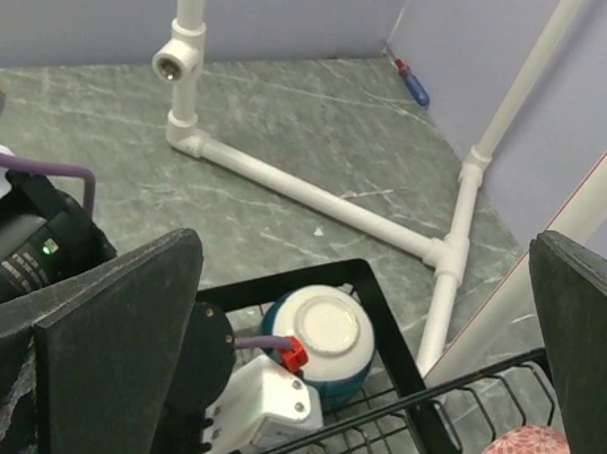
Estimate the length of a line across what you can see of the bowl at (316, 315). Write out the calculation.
Physical size ~ 10.1 cm
Opposite edges: (291, 292), (362, 382)
Size in pixels = sqrt((362 - 291)**2 + (382 - 292)**2) = 115 px
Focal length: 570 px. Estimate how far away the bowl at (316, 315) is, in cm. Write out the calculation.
Distance = focal length * physical size / size in pixels = 570 * 10.1 / 115 = 50.1 cm
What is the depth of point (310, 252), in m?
0.664
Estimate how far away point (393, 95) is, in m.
0.928
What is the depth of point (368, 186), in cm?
76.9
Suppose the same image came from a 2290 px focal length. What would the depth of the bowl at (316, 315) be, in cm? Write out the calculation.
Distance = focal length * physical size / size in pixels = 2290 * 10.1 / 115 = 201.1 cm
